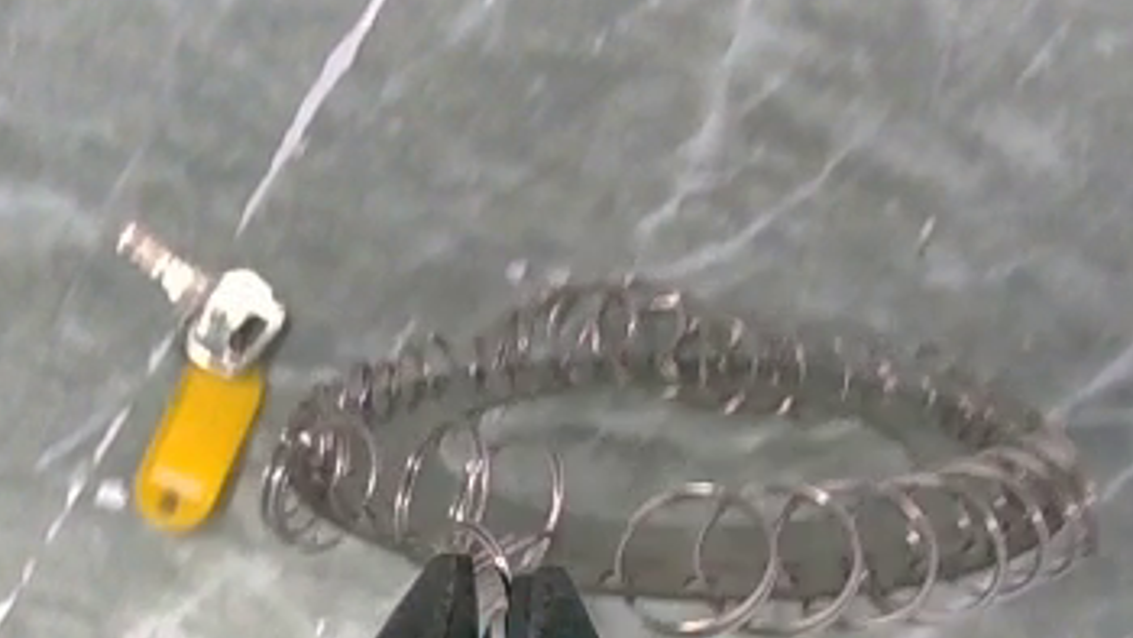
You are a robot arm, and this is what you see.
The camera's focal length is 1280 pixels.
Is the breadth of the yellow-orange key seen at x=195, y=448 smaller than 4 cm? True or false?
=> true
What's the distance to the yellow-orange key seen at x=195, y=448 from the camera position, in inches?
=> 12.7
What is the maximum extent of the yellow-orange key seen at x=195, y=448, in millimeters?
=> 41
